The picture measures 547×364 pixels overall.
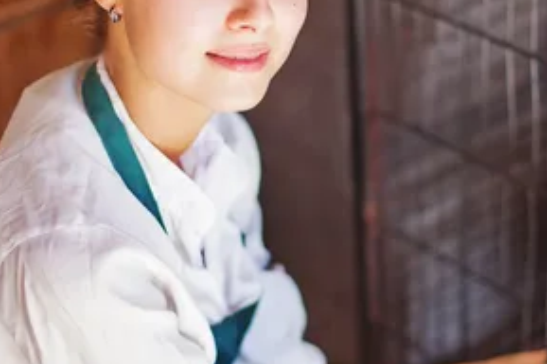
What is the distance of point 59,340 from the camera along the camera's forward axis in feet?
4.18

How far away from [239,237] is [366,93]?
0.39 meters

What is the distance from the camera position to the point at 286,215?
2107mm

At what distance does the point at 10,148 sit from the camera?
4.58 feet

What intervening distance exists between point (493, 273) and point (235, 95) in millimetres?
947

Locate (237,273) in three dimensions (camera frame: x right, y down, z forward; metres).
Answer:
(-0.04, 0.10, 1.62)

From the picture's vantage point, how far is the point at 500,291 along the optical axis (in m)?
2.02

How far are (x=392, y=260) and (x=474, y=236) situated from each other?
0.15 meters

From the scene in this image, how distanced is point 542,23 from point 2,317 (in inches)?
41.3

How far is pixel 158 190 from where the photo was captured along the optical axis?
143cm

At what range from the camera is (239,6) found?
132cm

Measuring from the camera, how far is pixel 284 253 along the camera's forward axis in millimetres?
2148

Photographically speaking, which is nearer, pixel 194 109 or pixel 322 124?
pixel 194 109

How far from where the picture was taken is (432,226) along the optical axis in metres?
2.13

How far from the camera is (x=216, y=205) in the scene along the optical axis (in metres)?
1.56

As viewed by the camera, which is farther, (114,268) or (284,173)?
(284,173)

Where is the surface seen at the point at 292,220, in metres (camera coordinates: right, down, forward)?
(0.03, 0.06, 2.11)

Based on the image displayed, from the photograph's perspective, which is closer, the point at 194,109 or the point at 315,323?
the point at 194,109

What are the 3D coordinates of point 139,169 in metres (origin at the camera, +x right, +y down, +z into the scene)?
(-0.13, -0.01, 1.41)

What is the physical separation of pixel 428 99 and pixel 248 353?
21.8 inches

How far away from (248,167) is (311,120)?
391mm
